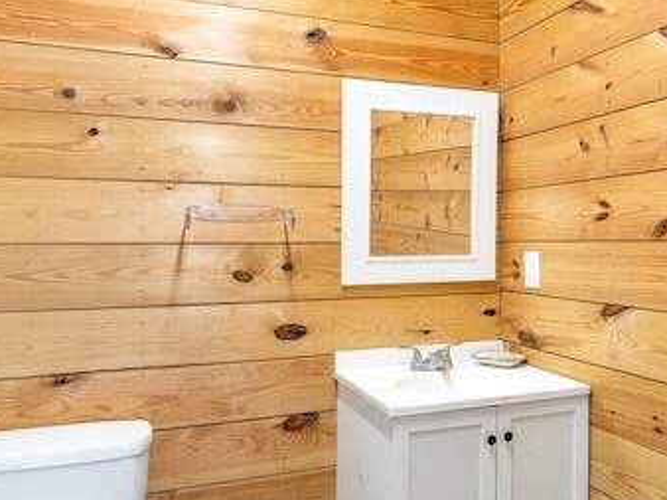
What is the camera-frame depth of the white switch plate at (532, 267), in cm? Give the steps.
Edge pixels: (532, 250), (532, 289)
Real size across the view: about 12.4 cm
Apparent size = 289 - 250 = 39 px
Focal length: about 640 px
Distance from the camera = focal length * real size / apparent size = 640 * 12.4 / 39 = 203.5 cm
